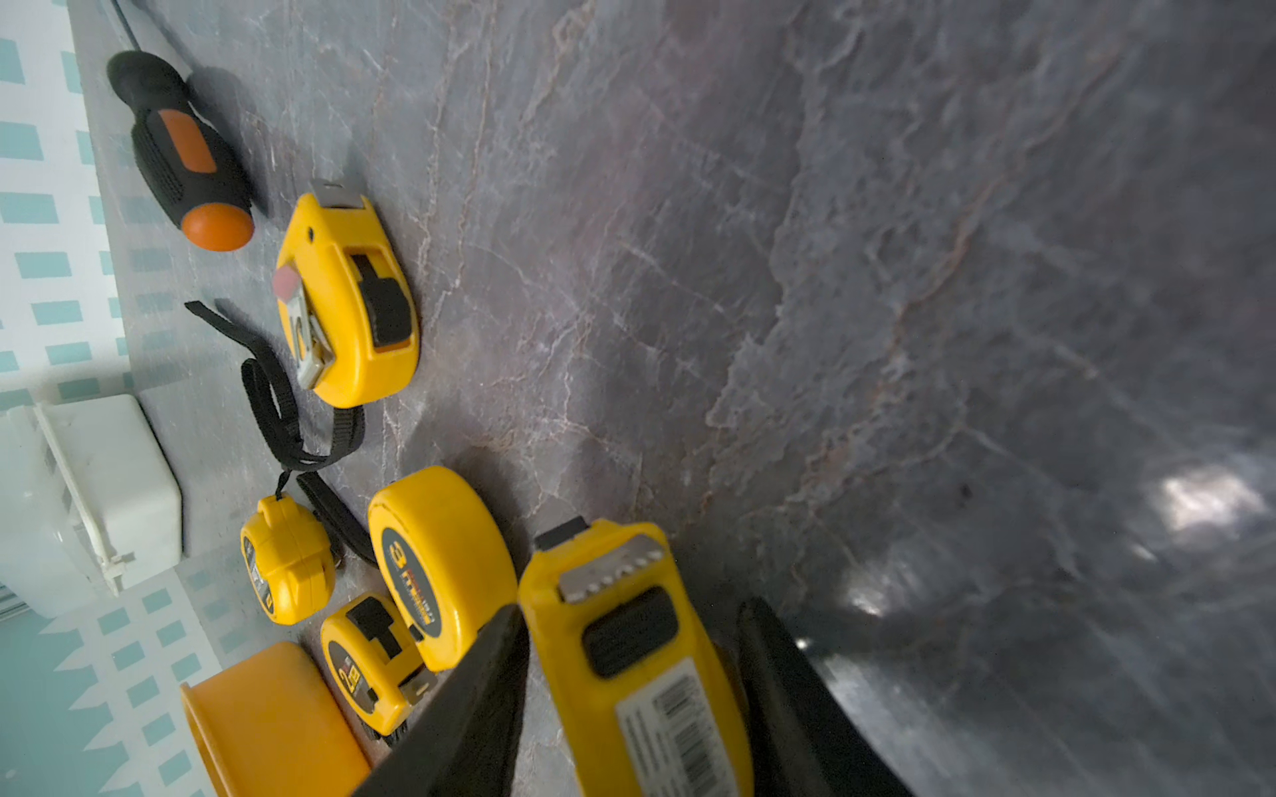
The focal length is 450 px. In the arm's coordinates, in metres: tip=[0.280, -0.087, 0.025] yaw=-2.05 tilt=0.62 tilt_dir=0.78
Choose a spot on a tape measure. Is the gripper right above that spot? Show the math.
Tape measure: at (635, 673)
Spot straight below the gripper: (675, 587)
Error right in the image ≈ 0.012 m (measured parallel to the ground, though from here the point appears left of the landing spot)
Error up in the image ≈ 0.013 m (measured parallel to the ground, though from here the point appears below the landing spot)
Image right, in the arm's axes = (cos(yaw), sin(yaw)) = (cos(-2.05), sin(-2.05)) = (-0.461, -0.887)
Image up, in the arm's axes = (-sin(yaw), cos(yaw)) = (0.887, -0.461)
Move = error right × image right + error up × image up = 0.012 × (-0.461, -0.887) + 0.013 × (0.887, -0.461) = (0.006, -0.017) m
Target = tip + move = (0.280, -0.087) + (0.006, -0.017) = (0.286, -0.104) m
Length of the move = √(0.006² + (-0.017)²) = 0.018 m
Lined up (within 0.02 m)? 0.018 < 0.02, so yes
